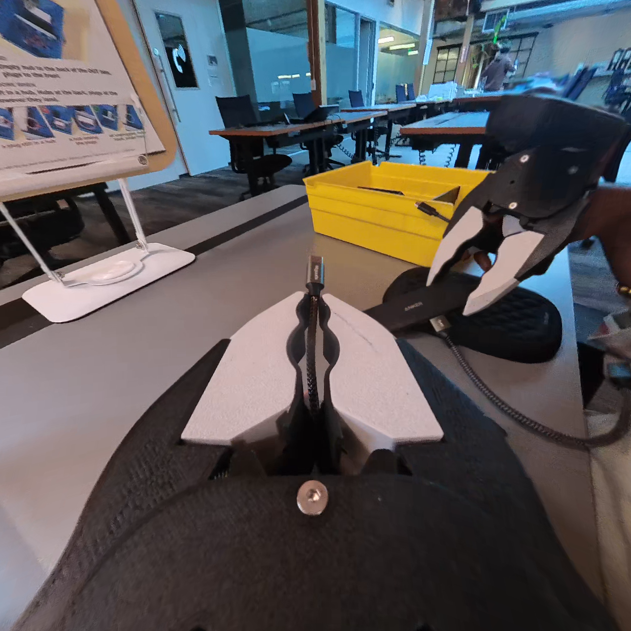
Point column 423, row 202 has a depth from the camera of 14.0 in.
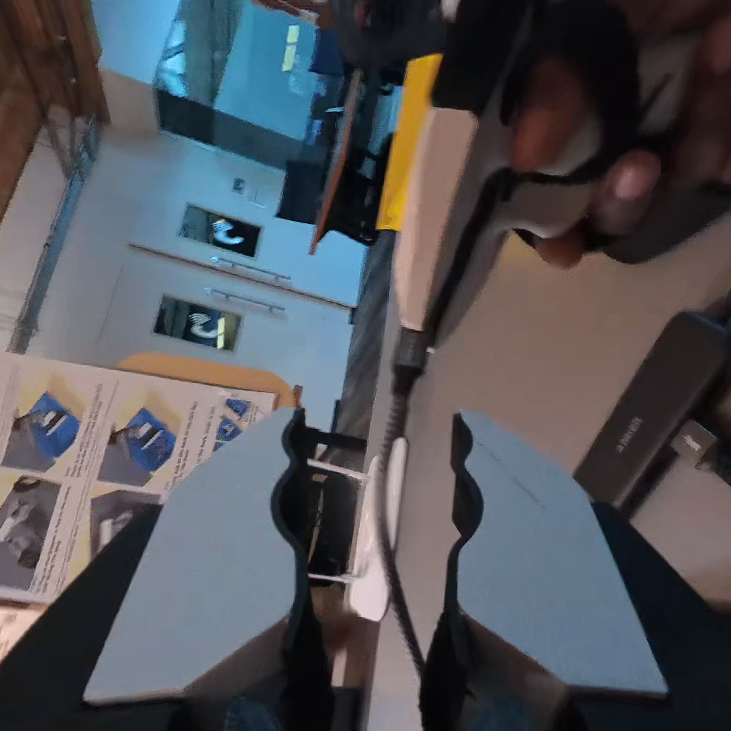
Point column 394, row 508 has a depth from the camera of 22.4 in.
